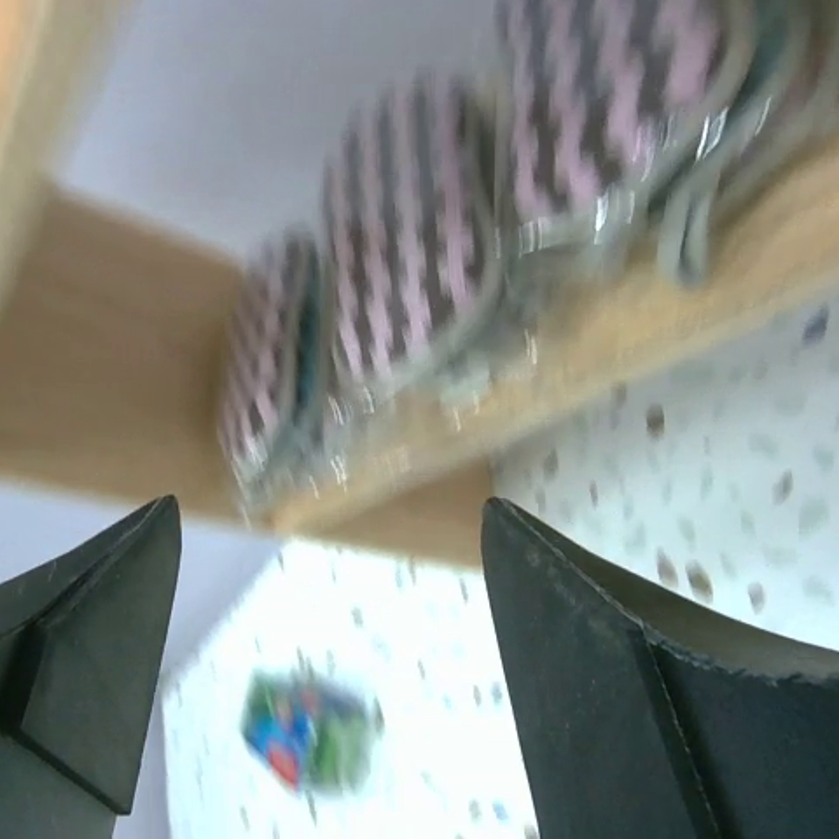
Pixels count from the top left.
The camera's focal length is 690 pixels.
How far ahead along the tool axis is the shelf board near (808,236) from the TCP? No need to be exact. 10 centimetres
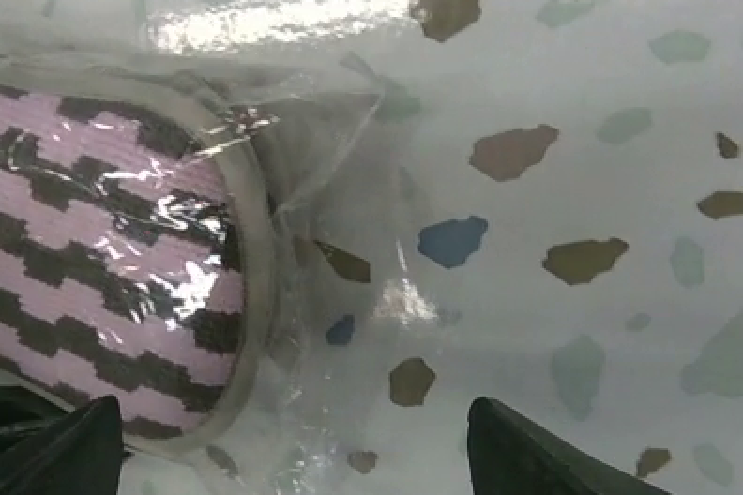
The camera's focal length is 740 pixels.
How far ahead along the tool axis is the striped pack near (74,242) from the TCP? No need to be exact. 4 centimetres
